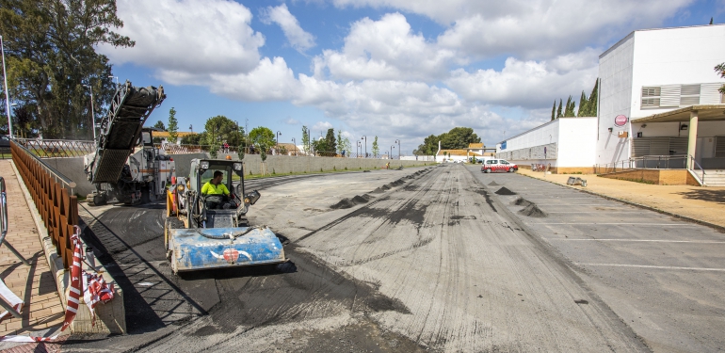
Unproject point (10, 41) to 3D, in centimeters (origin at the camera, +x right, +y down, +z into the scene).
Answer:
(-3423, -1311, 3691)

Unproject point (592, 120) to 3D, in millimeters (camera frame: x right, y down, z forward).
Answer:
(22182, -5443, 36531)

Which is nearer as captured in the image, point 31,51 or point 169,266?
point 169,266

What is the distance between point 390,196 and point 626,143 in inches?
873

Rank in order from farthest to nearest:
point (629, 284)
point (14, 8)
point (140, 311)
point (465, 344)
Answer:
point (14, 8) → point (629, 284) → point (140, 311) → point (465, 344)

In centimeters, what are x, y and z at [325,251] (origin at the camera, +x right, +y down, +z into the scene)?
(-79, 160, 805)

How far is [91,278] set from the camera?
13.6 feet

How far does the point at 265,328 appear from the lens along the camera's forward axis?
4.44 meters

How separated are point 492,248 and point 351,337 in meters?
5.18

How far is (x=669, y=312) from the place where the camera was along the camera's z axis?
16.3 feet

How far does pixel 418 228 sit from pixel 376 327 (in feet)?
20.9

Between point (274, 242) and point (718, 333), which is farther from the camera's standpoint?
point (274, 242)

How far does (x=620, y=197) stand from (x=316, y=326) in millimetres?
17792

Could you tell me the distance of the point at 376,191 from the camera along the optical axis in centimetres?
2077

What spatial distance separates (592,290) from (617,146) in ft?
101

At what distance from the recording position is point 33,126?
138 ft

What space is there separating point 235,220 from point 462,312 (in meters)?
4.93

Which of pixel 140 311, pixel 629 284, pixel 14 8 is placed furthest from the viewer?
pixel 14 8

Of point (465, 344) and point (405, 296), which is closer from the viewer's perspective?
point (465, 344)

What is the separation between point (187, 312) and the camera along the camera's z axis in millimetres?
4863

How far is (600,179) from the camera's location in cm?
2972

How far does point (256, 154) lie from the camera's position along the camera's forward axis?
135ft

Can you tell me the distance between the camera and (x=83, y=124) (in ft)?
135
